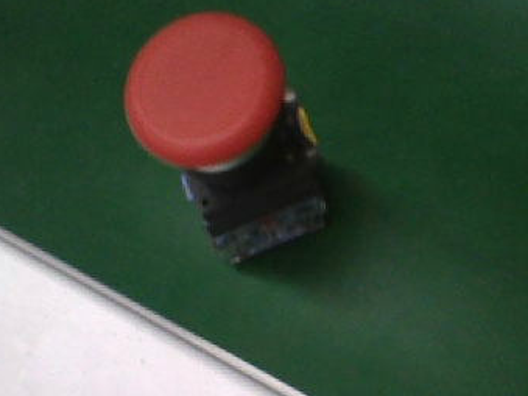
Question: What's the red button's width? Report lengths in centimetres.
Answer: 3.6 centimetres

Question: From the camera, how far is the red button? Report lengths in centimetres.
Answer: 17.3 centimetres

